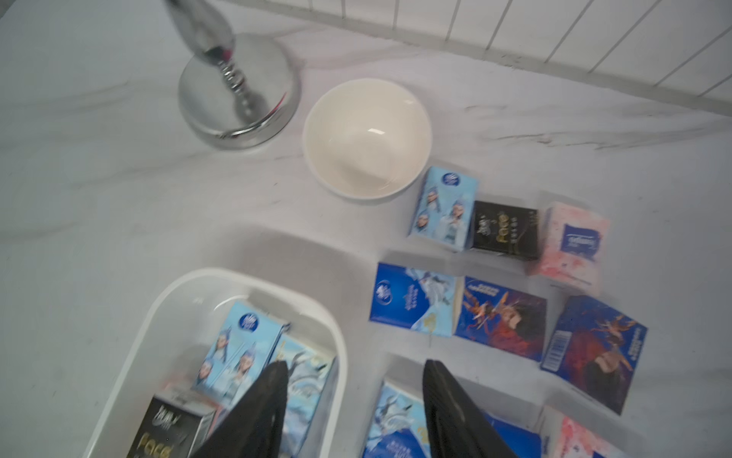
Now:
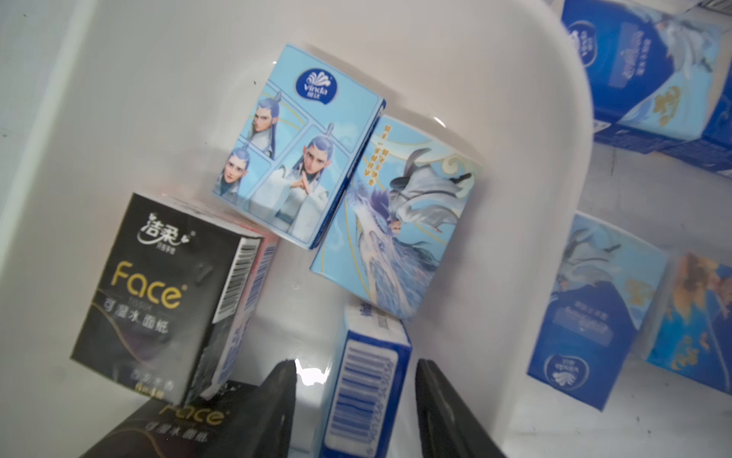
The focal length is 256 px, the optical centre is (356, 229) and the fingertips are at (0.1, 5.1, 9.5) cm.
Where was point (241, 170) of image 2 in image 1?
[208, 370]
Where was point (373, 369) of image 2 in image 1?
out of view
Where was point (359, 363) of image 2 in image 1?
out of view
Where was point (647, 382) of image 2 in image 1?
out of view
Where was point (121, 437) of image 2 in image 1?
out of view
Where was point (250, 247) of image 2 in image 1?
[206, 420]
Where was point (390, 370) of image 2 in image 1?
out of view
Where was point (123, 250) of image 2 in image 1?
[145, 428]
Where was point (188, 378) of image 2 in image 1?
out of view
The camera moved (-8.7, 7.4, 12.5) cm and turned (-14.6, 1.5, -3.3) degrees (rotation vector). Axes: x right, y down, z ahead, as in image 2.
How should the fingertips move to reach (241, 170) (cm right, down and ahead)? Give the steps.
Match in image 1: (208, 370)
Lens distortion: small, but non-square pixels can throw off triangulation
Estimated depth: about 12.1 cm
Right of the camera: about -5.4 cm
Down from the camera: about -2.6 cm
From the fingertips = (right, down, depth) - fingertips = (-5.4, -2.6, 12.1) - (0.1, 5.1, 9.5) = (-5.5, -7.7, 2.6) cm
Between the fingers? no
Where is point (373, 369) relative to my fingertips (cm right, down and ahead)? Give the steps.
Match in image 1: out of view, so can't triangulate
Estimated depth: about 8.7 cm
Right of the camera: about 0.6 cm
Down from the camera: about 4.4 cm
From the fingertips = (right, down, depth) - fingertips = (0.6, 4.4, 8.7) - (0.1, 5.1, 9.5) = (0.5, -0.7, -0.8) cm
Between the fingers? yes
